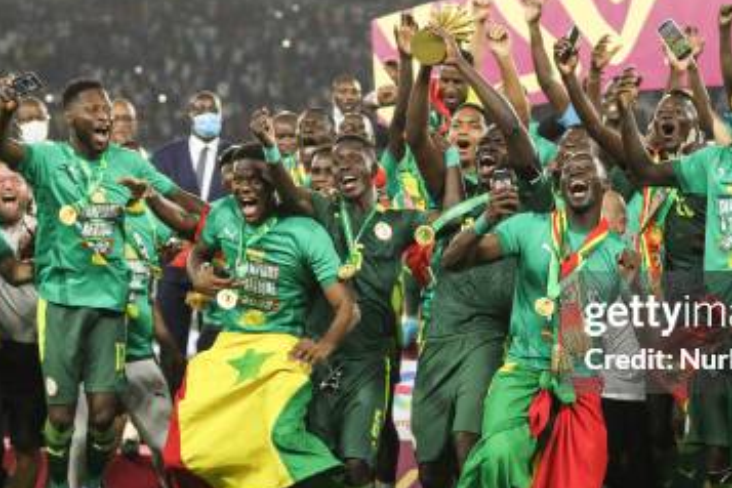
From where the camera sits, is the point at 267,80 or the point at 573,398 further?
the point at 267,80

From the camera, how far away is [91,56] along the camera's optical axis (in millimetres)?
55881

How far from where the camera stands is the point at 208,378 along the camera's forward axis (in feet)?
49.2

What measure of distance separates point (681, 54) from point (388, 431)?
2712 mm

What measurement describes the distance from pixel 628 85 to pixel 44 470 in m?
5.30

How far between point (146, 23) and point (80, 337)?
40907 mm

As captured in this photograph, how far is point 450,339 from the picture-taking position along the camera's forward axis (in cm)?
1520

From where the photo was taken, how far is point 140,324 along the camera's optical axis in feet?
58.7

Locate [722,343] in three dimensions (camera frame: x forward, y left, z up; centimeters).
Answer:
(1398, -133, -37)

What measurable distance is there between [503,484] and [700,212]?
297 cm

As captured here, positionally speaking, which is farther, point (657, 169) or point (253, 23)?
point (253, 23)

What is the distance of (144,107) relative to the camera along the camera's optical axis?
52.7 m

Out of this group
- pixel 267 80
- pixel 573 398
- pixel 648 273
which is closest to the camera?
pixel 573 398

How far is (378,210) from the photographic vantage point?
611 inches

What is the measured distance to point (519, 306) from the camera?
45.4ft

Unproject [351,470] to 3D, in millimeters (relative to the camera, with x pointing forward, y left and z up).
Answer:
(14964, 57, -903)

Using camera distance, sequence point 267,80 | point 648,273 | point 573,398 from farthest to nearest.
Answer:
point 267,80 → point 648,273 → point 573,398

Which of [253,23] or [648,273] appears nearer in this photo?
[648,273]

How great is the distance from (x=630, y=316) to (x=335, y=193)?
6.43ft

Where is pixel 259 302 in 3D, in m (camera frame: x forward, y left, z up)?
(15.11, 0.43, -0.24)

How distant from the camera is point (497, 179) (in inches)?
538

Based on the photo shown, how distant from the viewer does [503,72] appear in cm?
1633

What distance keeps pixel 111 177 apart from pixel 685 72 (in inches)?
107
